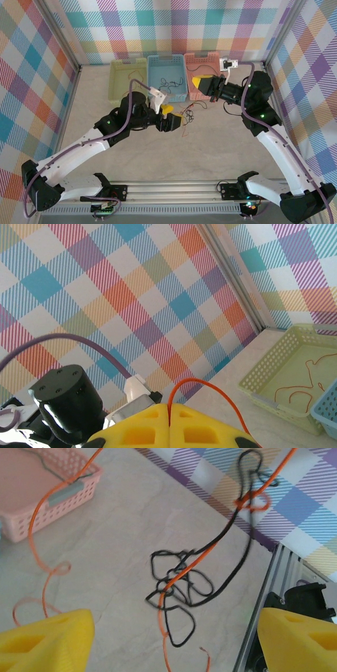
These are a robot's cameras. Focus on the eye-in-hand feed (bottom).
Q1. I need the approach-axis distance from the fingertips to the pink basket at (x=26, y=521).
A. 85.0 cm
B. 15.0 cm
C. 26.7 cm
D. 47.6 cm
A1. C

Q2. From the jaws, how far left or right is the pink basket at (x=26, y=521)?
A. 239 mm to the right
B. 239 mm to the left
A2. B

